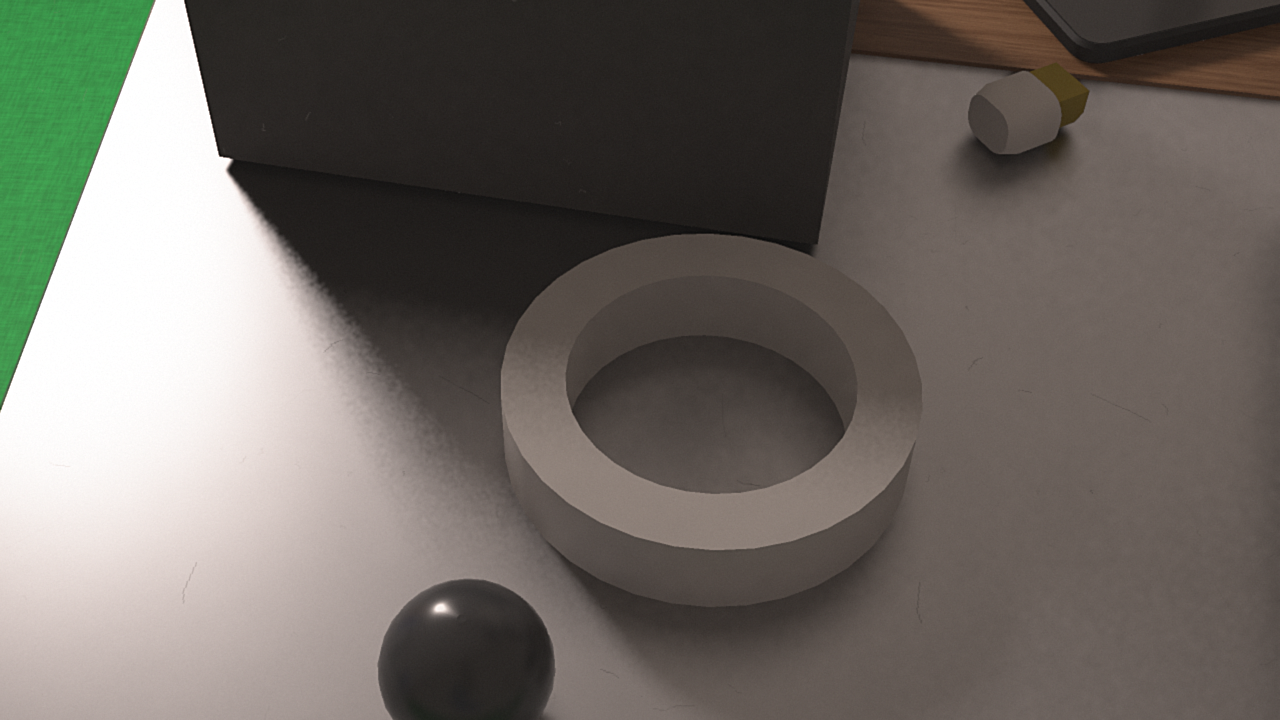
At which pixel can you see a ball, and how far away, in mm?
(466, 656), 345 mm

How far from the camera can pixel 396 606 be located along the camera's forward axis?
0.398m

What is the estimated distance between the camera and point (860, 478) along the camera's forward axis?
0.397 m

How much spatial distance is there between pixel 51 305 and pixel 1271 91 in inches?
15.62

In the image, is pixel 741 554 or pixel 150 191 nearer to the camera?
pixel 741 554

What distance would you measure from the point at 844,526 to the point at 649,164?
0.137m

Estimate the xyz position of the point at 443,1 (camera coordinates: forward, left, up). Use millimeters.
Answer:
(446, 54, 99)

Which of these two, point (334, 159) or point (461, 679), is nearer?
point (461, 679)

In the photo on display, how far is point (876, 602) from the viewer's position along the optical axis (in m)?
0.401

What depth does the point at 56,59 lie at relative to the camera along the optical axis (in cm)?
161.5

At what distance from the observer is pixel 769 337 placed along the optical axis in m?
0.456

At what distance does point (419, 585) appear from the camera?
0.402m

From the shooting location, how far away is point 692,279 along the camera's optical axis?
0.445m

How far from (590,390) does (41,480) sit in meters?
0.147

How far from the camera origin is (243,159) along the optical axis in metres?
0.505

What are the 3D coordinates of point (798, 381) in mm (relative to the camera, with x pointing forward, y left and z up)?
(451, -44, -6)

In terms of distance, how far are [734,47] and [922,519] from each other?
137mm
